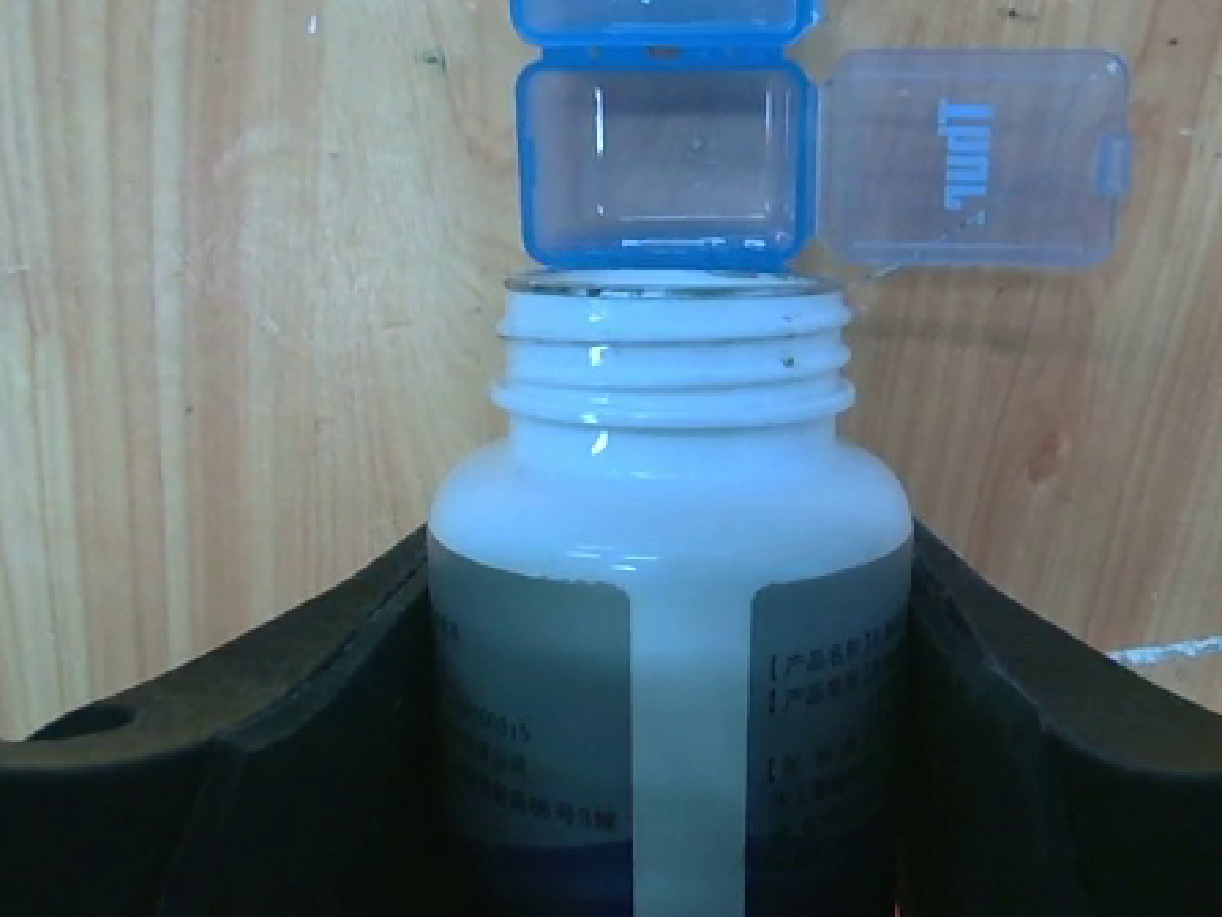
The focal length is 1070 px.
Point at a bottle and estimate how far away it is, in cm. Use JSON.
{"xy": [669, 569], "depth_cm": 8.8}
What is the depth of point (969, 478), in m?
0.180
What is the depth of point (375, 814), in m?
0.094
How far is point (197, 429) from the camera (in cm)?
16.9
